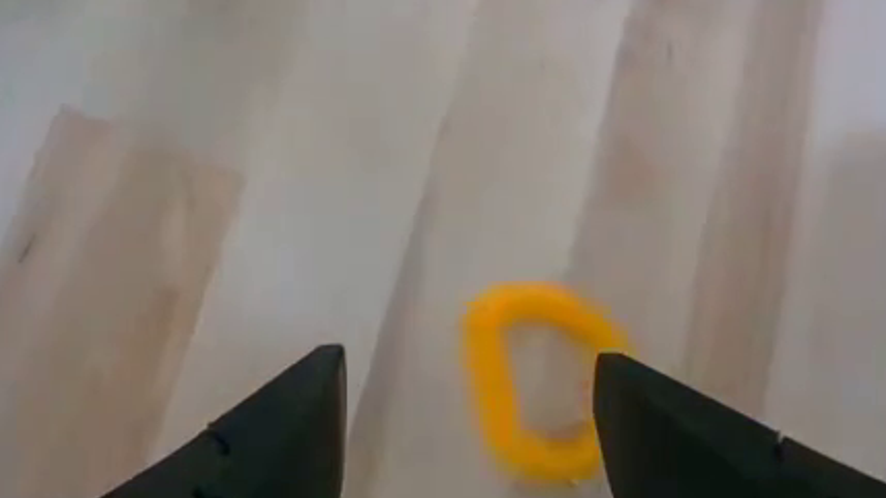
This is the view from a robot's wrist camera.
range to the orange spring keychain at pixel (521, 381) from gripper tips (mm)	74
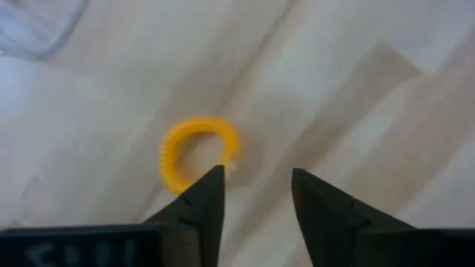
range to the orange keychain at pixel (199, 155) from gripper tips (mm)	65
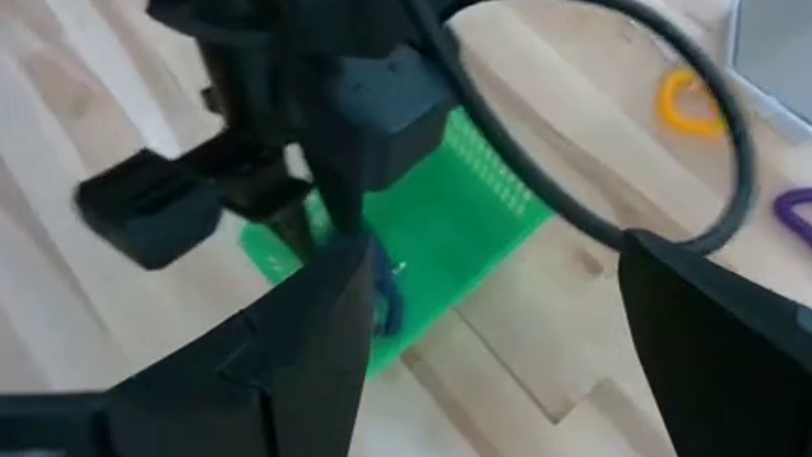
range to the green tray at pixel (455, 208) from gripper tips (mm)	293
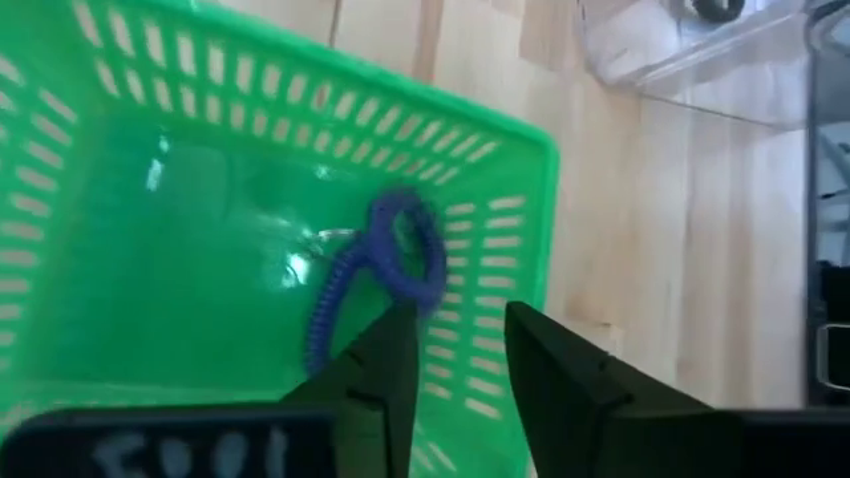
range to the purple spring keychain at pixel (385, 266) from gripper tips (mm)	57
